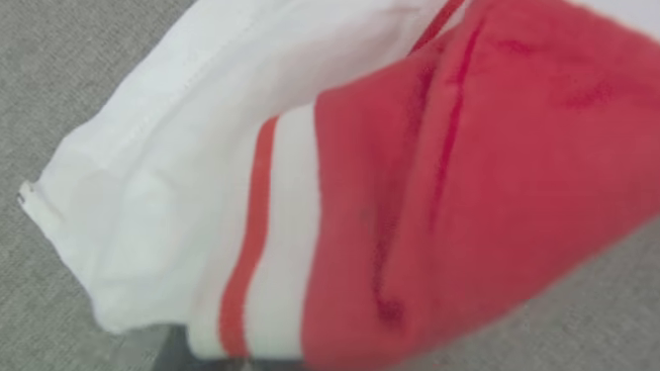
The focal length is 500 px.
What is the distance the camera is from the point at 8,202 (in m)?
0.152

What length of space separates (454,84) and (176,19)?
125 mm

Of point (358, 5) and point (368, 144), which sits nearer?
point (368, 144)

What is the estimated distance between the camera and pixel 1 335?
0.142m

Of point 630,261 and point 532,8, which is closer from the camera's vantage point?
point 532,8

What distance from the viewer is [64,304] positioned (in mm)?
144

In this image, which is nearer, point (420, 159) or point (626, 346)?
point (420, 159)

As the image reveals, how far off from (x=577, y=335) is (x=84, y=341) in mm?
143

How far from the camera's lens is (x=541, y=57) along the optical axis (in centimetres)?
7.3

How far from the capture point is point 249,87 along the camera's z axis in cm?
11.9

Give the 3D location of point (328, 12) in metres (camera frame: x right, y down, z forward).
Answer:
(-0.001, -0.046, 0.133)

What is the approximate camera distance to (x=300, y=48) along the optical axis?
0.411ft

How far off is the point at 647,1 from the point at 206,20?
0.378 feet

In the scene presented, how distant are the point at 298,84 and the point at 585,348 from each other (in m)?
0.107

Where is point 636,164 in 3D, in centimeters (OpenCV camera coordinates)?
(3.9, -0.3, 6.7)

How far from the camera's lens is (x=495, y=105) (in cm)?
6.9

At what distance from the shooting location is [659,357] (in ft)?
0.472

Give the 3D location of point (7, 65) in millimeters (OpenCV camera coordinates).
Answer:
(-117, -44, 165)

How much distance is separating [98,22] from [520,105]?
153mm

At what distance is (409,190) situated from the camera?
0.065 m

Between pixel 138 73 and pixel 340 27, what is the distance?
0.226 ft
